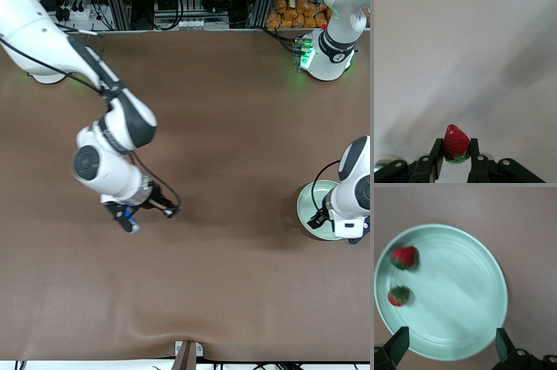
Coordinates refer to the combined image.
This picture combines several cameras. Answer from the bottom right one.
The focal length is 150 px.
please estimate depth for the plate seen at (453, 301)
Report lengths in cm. around 22.8 centimetres
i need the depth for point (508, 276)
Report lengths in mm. around 209 millimetres
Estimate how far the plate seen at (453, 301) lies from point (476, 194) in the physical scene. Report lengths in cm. around 15.5 centimetres
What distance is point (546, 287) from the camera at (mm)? around 203 millimetres
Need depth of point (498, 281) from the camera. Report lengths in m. around 0.194 metres
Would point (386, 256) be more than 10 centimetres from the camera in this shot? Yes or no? yes
